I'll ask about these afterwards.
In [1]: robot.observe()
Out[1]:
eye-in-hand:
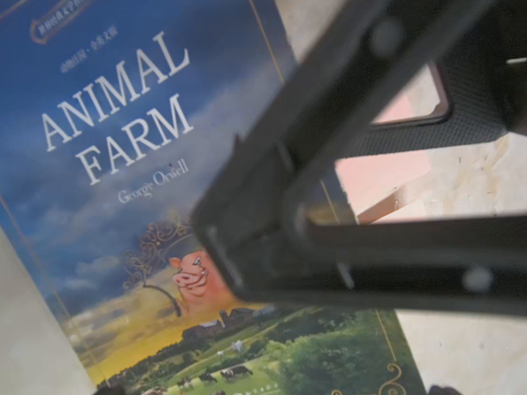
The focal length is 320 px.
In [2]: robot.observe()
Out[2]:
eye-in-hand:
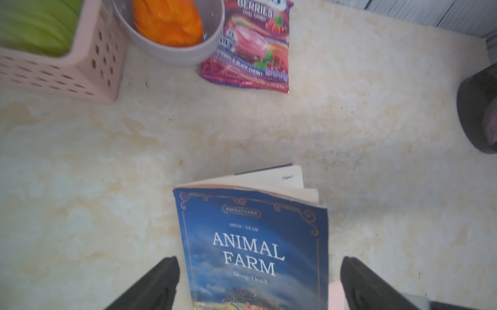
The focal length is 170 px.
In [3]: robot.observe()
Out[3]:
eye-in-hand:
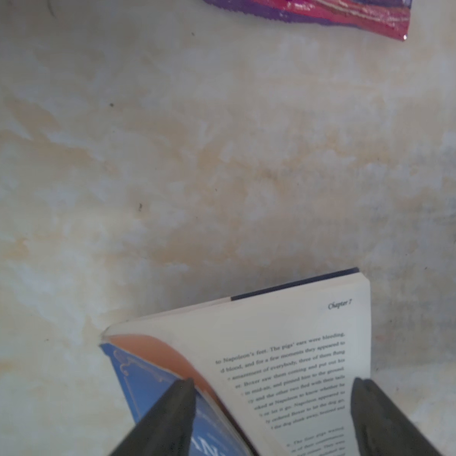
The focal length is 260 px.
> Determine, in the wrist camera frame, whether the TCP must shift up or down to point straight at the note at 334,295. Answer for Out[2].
down
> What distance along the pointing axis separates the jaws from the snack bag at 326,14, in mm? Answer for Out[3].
around 119 millimeters
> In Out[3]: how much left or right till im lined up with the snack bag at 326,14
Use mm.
right 36 millimeters
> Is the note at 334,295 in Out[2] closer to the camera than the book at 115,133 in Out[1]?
no
